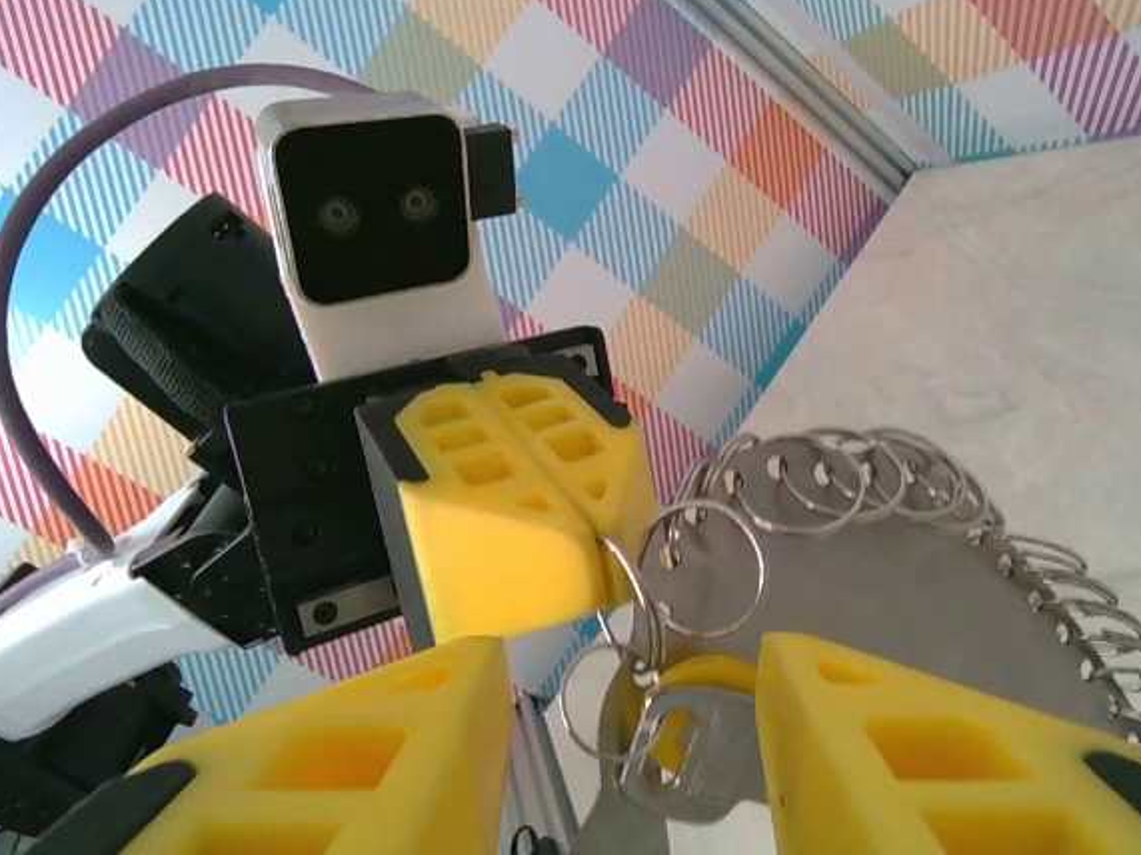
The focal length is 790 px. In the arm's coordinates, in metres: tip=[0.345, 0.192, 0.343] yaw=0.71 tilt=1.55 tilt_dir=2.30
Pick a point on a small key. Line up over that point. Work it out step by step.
Small key: at (690, 748)
Spot straight below the gripper: below the picture
Offset right in the picture ≈ -0.022 m
Offset up in the picture ≈ 0.019 m
Picture right, in the arm's axes = (cos(yaw), sin(yaw)) = (cos(0.71), sin(0.71)) = (0.758, 0.652)
Picture up, in the arm's axes = (-sin(yaw), cos(yaw)) = (-0.652, 0.758)
Move = offset right · picture right + offset up · picture up = -0.022 · (0.758, 0.652) + 0.019 · (-0.652, 0.758) = (-0.029, 0.000) m
Goal = tip + move = (0.345, 0.192) + (-0.029, 0.000) = (0.316, 0.192) m
Length of the move = √((-0.029)² + 0.000²) = 0.029 m
Lined up before moving (within 0.02 m)? 0.029 ≥ 0.02, so no
